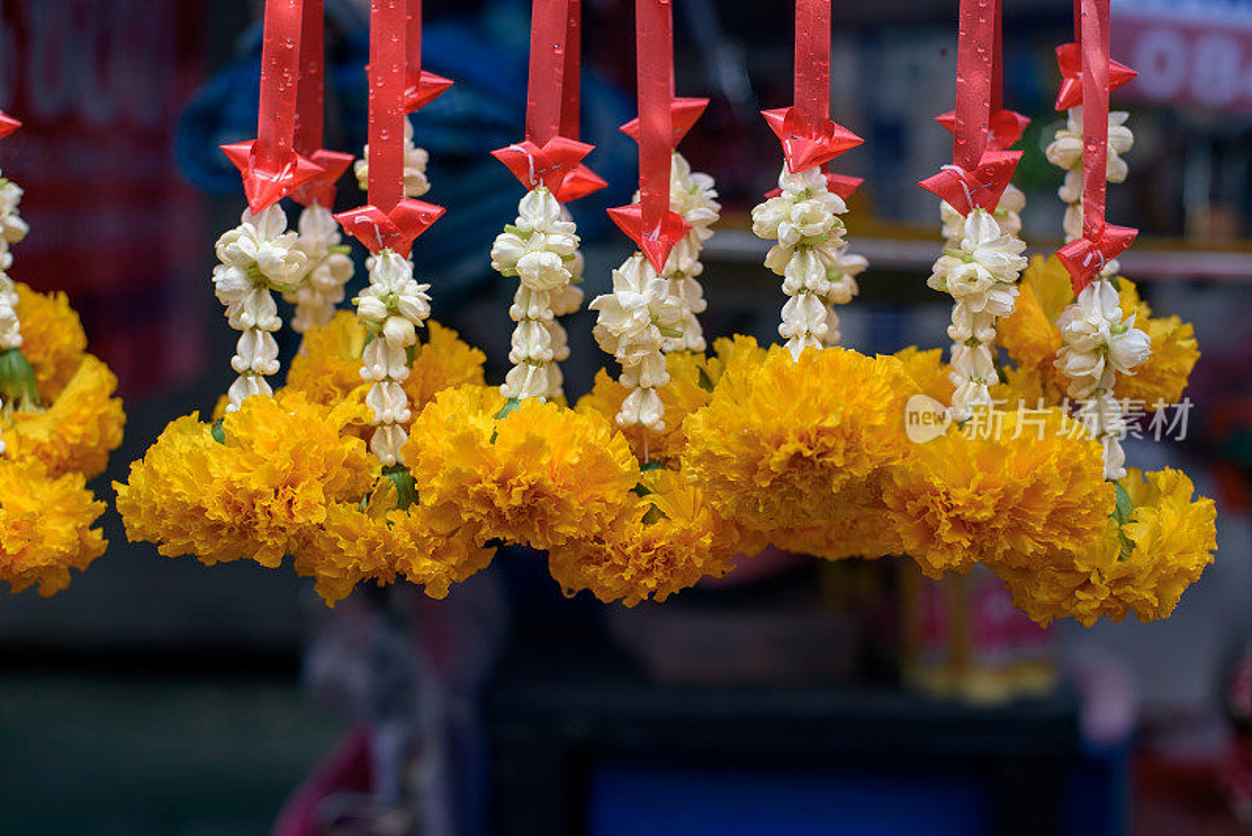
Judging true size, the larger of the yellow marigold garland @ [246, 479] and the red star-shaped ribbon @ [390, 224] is the yellow marigold garland.
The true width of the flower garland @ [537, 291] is 0.03 meters.
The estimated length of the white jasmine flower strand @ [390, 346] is 0.06 meters.
